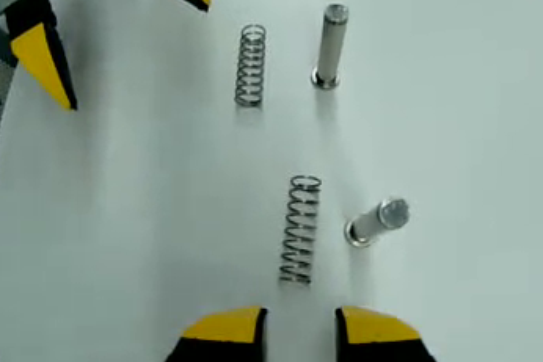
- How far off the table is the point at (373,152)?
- 0.000 m
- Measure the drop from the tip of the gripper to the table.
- 0.028 m
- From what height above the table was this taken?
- 0.167 m
